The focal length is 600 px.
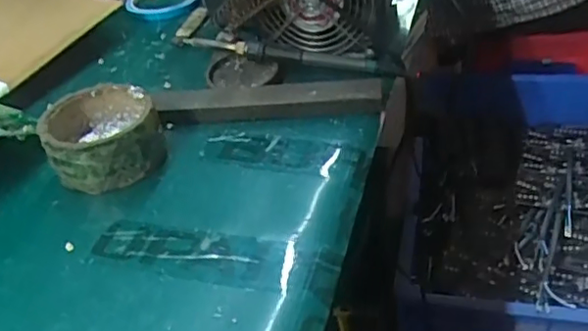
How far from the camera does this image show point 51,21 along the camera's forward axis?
23.66 inches

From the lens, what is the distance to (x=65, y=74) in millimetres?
586

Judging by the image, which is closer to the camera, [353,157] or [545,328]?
[353,157]

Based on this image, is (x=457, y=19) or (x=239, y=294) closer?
(x=239, y=294)

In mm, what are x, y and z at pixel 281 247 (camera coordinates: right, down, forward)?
(-8, 54, 397)

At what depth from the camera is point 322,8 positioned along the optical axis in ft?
1.78

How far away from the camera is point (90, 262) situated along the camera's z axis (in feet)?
1.32

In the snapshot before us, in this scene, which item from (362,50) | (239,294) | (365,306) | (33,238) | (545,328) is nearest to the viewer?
(239,294)

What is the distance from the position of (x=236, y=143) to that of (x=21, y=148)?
177 millimetres

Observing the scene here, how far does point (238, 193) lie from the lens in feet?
1.45

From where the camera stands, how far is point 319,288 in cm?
37.2

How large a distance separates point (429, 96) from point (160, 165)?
1.763ft

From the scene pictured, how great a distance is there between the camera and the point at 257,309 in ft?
1.18

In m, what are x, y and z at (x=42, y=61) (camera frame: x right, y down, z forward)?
(-0.236, -0.098, 0.562)

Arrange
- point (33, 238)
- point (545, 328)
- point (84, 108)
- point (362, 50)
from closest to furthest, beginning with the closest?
point (33, 238) < point (84, 108) < point (362, 50) < point (545, 328)

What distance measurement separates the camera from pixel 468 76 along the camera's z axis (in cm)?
95.7

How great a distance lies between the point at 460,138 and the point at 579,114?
0.799 ft

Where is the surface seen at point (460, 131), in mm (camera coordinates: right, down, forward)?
(261, -53, 940)

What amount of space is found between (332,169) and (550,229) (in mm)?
520

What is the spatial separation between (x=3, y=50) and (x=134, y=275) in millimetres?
312

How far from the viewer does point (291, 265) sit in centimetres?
38.4

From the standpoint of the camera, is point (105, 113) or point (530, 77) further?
point (530, 77)

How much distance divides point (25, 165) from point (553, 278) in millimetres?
650
